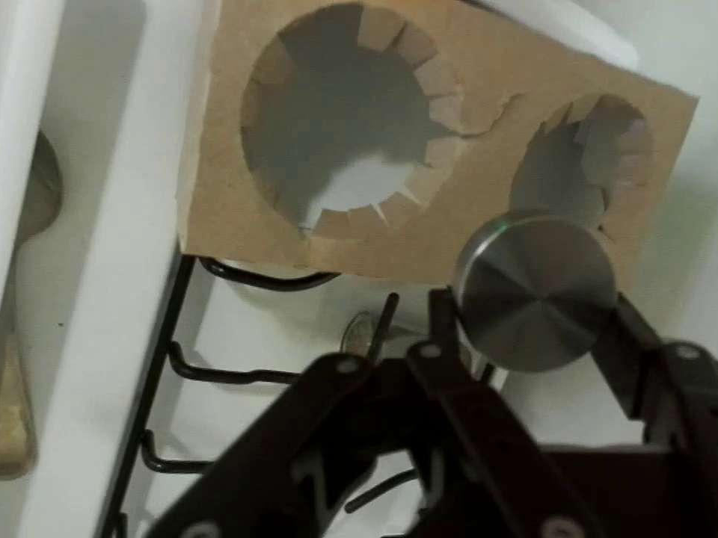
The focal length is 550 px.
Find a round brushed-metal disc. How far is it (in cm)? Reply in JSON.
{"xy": [535, 282], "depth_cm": 15.4}
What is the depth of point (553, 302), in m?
0.15
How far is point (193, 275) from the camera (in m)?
0.32
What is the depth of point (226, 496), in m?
0.08
